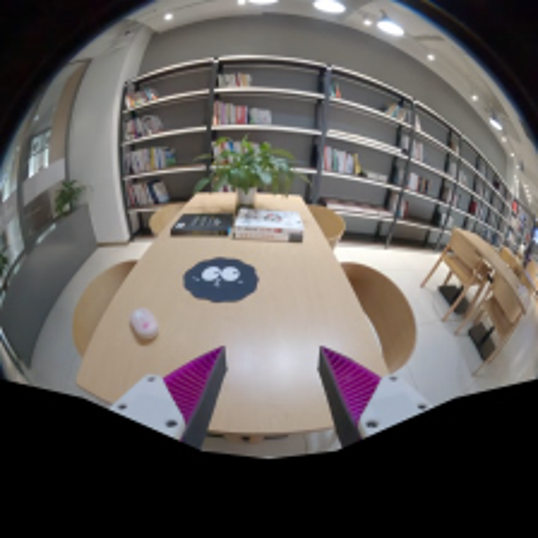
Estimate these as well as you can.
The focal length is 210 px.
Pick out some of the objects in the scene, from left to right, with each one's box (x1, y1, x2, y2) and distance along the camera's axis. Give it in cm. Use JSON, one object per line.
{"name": "wooden table", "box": [77, 192, 387, 437], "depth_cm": 44.0}
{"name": "white computer mouse", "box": [130, 307, 159, 339], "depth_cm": 39.7}
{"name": "wooden chair", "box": [149, 202, 185, 235], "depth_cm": 110.3}
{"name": "white book", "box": [151, 180, 171, 202], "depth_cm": 210.2}
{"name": "black book", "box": [171, 214, 233, 235], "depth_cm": 81.9}
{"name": "dark blue mouse pad", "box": [185, 257, 259, 303], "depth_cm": 58.9}
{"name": "white book", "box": [233, 209, 303, 233], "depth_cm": 83.1}
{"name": "wooden chair", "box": [307, 204, 346, 250], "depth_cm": 117.1}
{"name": "wooden chair", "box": [341, 262, 416, 372], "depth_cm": 65.4}

